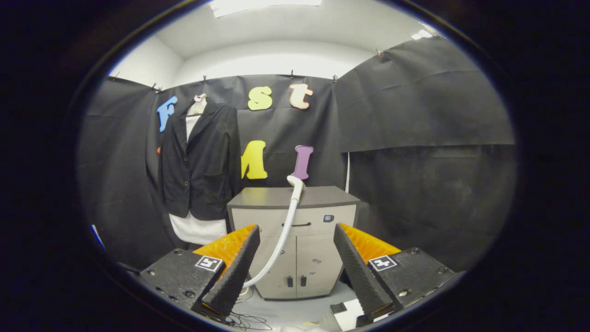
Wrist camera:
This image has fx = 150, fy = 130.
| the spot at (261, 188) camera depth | 0.84 m |
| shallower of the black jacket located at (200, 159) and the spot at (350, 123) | the black jacket located at (200, 159) |
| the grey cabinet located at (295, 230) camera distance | 0.56 m |
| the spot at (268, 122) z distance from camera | 1.09 m |
